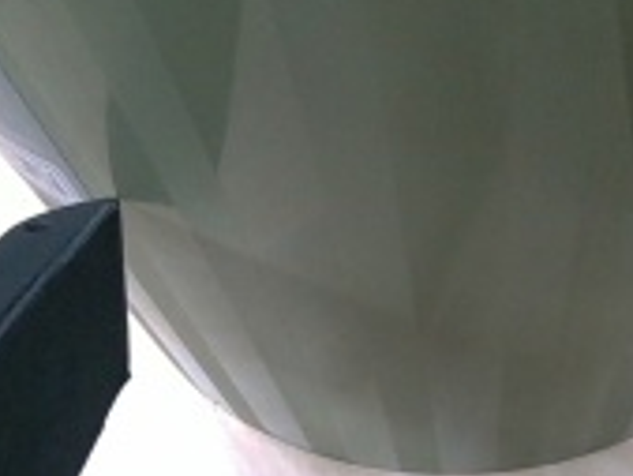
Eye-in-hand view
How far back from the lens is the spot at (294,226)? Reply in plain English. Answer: In this image, the depth of the spot at (294,226) is roughly 10cm.
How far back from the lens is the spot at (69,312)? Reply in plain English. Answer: In this image, the depth of the spot at (69,312) is roughly 8cm.
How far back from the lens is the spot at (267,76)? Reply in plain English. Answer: In this image, the depth of the spot at (267,76) is roughly 8cm.
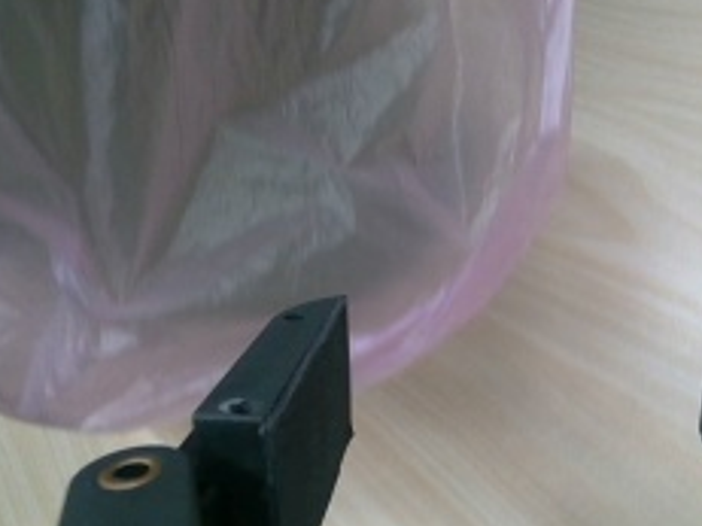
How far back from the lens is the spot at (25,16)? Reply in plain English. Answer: In this image, the depth of the spot at (25,16) is roughly 18cm.
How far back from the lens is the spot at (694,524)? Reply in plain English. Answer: In this image, the depth of the spot at (694,524) is roughly 15cm.
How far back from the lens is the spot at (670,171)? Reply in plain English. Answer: In this image, the depth of the spot at (670,171) is roughly 22cm.
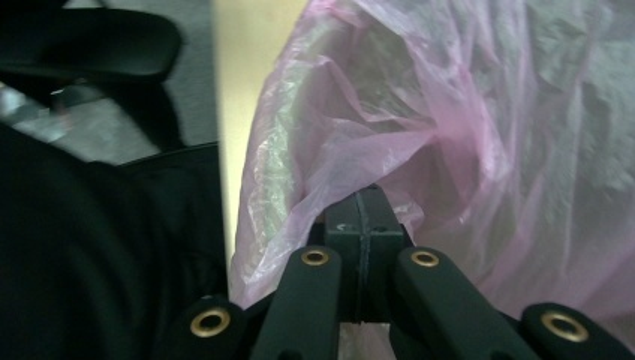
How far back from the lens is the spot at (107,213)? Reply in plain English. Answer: In this image, the depth of the spot at (107,213) is roughly 35cm.
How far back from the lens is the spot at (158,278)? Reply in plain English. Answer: In this image, the depth of the spot at (158,278) is roughly 36cm.
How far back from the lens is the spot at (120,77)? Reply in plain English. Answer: In this image, the depth of the spot at (120,77) is roughly 37cm.
